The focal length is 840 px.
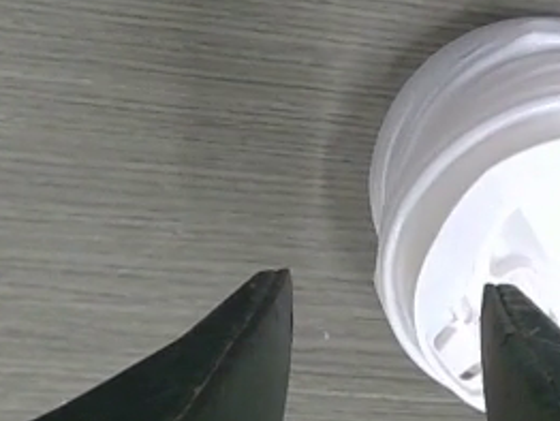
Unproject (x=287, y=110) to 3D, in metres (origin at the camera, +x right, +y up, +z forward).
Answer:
(0.003, 0.026, 0.223)

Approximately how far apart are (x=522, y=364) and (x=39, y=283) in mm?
164

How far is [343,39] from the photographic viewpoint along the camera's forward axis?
0.22 metres

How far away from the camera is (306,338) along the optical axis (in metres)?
0.24

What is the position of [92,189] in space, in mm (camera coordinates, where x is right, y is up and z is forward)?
(-48, 6, 227)

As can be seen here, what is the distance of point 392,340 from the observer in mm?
245

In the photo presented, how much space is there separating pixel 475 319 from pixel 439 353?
0.01 metres

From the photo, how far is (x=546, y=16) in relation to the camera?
0.712 ft

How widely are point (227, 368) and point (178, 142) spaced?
0.425 ft

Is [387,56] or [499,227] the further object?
[387,56]

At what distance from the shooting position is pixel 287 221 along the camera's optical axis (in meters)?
0.23

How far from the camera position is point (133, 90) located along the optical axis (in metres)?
0.22

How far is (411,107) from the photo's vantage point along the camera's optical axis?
0.696ft

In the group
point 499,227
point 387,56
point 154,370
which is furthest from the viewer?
point 387,56

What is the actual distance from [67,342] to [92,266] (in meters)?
0.02

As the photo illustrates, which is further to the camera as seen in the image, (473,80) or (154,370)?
(473,80)

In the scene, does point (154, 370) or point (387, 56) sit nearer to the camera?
point (154, 370)

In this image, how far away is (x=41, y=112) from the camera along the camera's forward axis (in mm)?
221

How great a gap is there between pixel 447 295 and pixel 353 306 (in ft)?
0.19

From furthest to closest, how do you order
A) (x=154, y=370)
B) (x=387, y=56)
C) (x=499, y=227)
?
(x=387, y=56) > (x=499, y=227) > (x=154, y=370)

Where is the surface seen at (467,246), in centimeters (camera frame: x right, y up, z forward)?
(4.1, -0.8, 18.1)

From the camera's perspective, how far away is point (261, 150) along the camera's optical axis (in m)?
0.23

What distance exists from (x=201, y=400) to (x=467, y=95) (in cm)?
12.1
